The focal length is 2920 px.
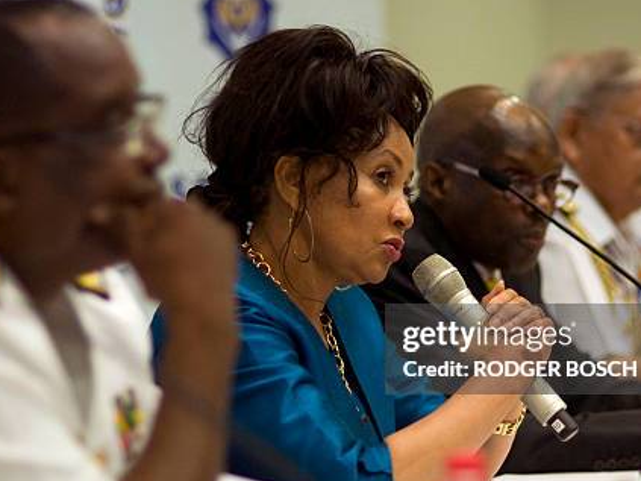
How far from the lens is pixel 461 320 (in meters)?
4.55

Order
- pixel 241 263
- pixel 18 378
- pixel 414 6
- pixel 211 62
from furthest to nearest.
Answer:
1. pixel 414 6
2. pixel 211 62
3. pixel 241 263
4. pixel 18 378

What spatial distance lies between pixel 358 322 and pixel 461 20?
6184 millimetres

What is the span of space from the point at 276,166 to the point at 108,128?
1.92 meters

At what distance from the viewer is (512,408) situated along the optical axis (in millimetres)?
4612

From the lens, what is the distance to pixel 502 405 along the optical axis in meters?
4.39

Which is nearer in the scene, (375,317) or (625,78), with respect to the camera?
(375,317)

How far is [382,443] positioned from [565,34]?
312 inches

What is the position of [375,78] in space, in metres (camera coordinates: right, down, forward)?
(0.08, -0.25, 4.44)

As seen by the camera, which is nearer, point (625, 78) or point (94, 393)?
point (94, 393)

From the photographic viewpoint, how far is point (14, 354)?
2334mm

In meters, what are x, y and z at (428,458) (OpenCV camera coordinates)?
(0.16, 0.32, 4.25)

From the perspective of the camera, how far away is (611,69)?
29.1 ft

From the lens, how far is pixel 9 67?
2.40m

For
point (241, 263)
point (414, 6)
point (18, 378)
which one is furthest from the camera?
point (414, 6)

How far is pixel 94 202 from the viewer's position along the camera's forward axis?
2.47 metres

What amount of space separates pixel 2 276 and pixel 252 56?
2016 millimetres

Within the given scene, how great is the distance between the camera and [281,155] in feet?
14.4

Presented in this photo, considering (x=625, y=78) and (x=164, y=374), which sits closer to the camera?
(x=164, y=374)

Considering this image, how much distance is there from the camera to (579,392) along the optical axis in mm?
5520

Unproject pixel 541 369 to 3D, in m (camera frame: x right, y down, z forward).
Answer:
(0.36, 0.21, 4.71)

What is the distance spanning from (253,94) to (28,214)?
6.40ft

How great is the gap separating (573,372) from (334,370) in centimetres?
99
